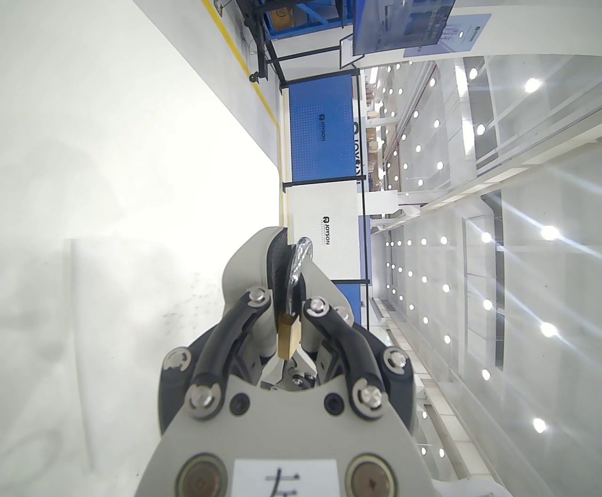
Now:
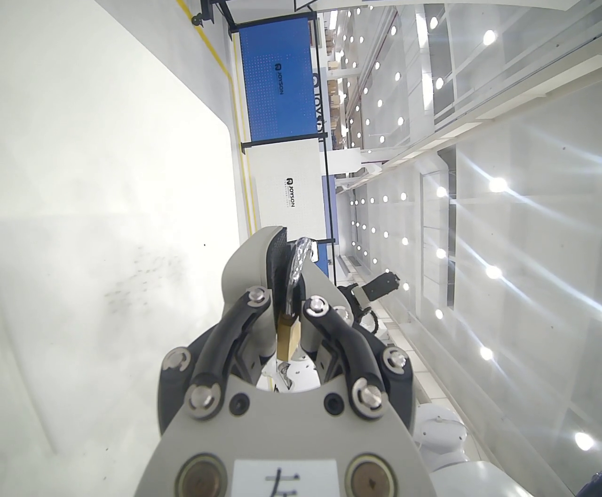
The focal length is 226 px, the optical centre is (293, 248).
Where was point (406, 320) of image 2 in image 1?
[446, 378]
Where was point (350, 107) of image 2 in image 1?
[387, 152]
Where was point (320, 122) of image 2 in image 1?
[359, 165]
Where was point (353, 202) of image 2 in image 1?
[389, 243]
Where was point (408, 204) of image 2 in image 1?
[450, 249]
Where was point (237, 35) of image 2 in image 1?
[286, 90]
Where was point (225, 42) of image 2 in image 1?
[276, 96]
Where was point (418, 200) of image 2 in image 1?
[461, 245]
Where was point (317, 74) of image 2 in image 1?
[357, 123]
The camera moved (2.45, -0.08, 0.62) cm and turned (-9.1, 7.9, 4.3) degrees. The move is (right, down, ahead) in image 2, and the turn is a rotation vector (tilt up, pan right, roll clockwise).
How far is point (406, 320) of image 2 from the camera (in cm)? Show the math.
Same point in image 1: (446, 378)
Lens distortion: too large to triangulate
Estimated depth ≈ 582.5 cm
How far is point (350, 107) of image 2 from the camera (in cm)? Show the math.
Same point in image 1: (387, 152)
Lens distortion: small
Without the rotation = (387, 152) rotated by (9.1, -7.9, -4.3) degrees = (350, 106)
Parallax in y = 106 - 107 = -1 px, too small to triangulate
Estimated depth ≈ 648.2 cm
